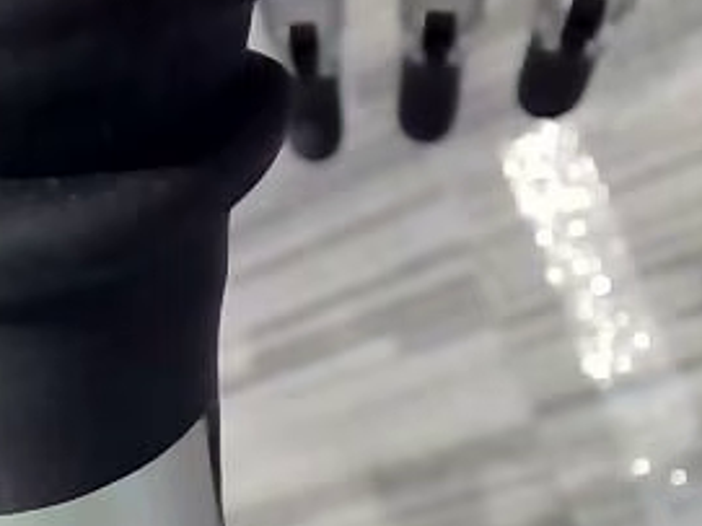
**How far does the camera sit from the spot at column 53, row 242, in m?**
0.053

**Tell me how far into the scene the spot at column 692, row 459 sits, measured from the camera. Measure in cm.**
53.0

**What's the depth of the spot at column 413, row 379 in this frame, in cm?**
60.9

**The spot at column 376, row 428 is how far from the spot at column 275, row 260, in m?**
0.159

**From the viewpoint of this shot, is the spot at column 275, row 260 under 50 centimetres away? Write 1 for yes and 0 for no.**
0

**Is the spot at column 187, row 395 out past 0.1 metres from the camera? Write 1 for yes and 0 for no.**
0

